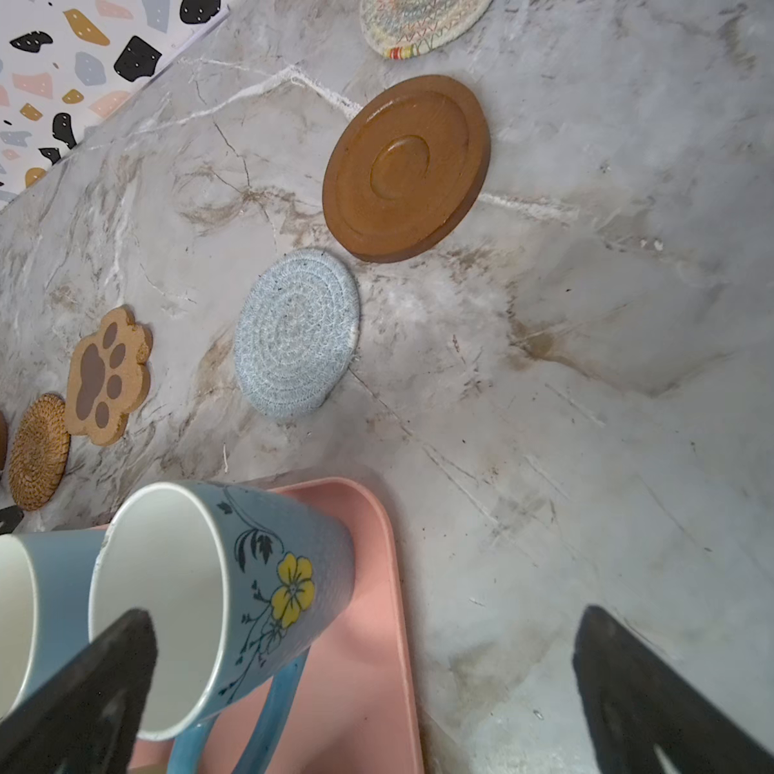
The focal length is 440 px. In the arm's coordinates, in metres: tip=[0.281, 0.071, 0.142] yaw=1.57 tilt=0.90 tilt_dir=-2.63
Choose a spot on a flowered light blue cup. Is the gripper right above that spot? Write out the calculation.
Flowered light blue cup: pixel (229, 560)
Spot straight below the gripper: (506, 570)
Error right in the picture ≈ -0.065 m
Error up in the picture ≈ 0.010 m
Picture right, in the arm's axes = (cos(yaw), sin(yaw)) = (cos(1.57), sin(1.57)) = (0.001, 1.000)
Picture up, in the arm's axes = (-sin(yaw), cos(yaw)) = (-1.000, 0.001)
Move = error right × picture right + error up × picture up = -0.065 × (0.001, 1.000) + 0.010 × (-1.000, 0.001) = (-0.010, -0.065) m
Target = tip + move = (0.281, 0.071) + (-0.010, -0.065) = (0.271, 0.006) m
Length of the move = √((-0.010)² + (-0.065)²) = 0.066 m
Lined up (within 0.02 m)? 0.066 ≥ 0.02, so no
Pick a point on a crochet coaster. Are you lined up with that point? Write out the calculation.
Crochet coaster: pixel (298, 324)
Spot straight below the gripper: (506, 570)
Error right in the picture ≈ -0.116 m
Error up in the picture ≈ 0.136 m
Picture right, in the arm's axes = (cos(yaw), sin(yaw)) = (cos(1.57), sin(1.57)) = (0.001, 1.000)
Picture up, in the arm's axes = (-sin(yaw), cos(yaw)) = (-1.000, 0.001)
Move = error right × picture right + error up × picture up = -0.116 × (0.001, 1.000) + 0.136 × (-1.000, 0.001) = (-0.136, -0.116) m
Target = tip + move = (0.281, 0.071) + (-0.136, -0.116) = (0.145, -0.045) m
Length of the move = √((-0.136)² + (-0.116)²) = 0.179 m
Lined up (within 0.02 m)? 0.179 ≥ 0.02, so no
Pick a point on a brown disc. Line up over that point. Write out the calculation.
Brown disc: pixel (410, 157)
Spot straight below the gripper: (506, 570)
Error right in the picture ≈ -0.032 m
Error up in the picture ≈ 0.219 m
Picture right, in the arm's axes = (cos(yaw), sin(yaw)) = (cos(1.57), sin(1.57)) = (0.001, 1.000)
Picture up, in the arm's axes = (-sin(yaw), cos(yaw)) = (-1.000, 0.001)
Move = error right × picture right + error up × picture up = -0.032 × (0.001, 1.000) + 0.219 × (-1.000, 0.001) = (-0.219, -0.032) m
Target = tip + move = (0.281, 0.071) + (-0.219, -0.032) = (0.062, 0.039) m
Length of the move = √((-0.219)² + (-0.032)²) = 0.221 m
Already lined up (within 0.02 m)? 0.221 ≥ 0.02, so no
